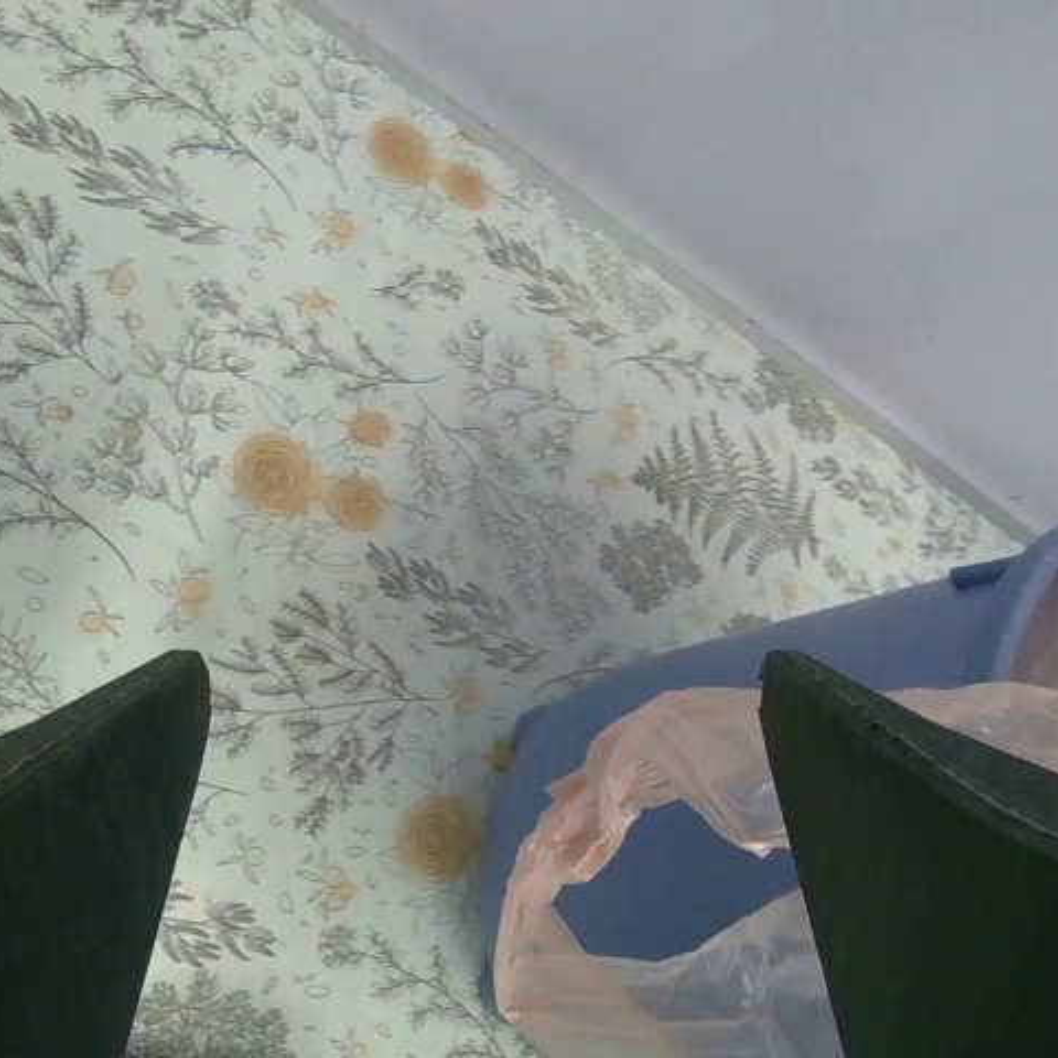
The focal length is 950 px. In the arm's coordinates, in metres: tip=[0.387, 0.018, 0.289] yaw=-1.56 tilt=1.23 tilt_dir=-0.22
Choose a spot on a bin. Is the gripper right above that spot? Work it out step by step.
Bin: pixel (887, 649)
Where the gripper would land: (123, 752)
Offset right in the picture ~ 0.161 m
Offset up in the picture ~ 0.022 m
Picture right, in the arm's axes = (cos(yaw), sin(yaw)) = (cos(-1.56), sin(-1.56)) = (0.011, -1.000)
Picture up, in the arm's axes = (-sin(yaw), cos(yaw)) = (1.000, 0.011)
Move = offset right * picture right + offset up * picture up = 0.161 * (0.011, -1.000) + 0.022 * (1.000, 0.011) = (0.024, -0.161) m
New position = tip + move = (0.387, 0.018) + (0.024, -0.161) = (0.411, -0.143) m
Length of the move = sqrt(0.024**2 + (-0.161)**2) = 0.163 m
Lined up (within 0.02 m)? 0.163 >= 0.02, so no
